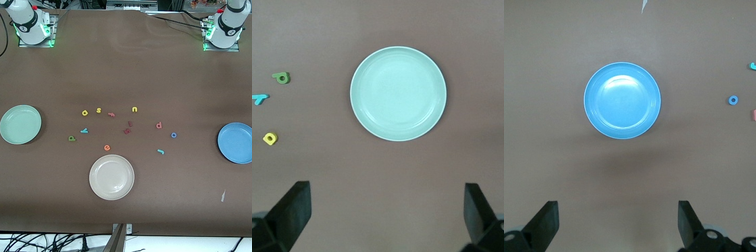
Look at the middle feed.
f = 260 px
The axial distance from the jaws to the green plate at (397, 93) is 399 millimetres.
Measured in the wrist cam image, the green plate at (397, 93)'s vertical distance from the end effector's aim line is 14 millimetres up.
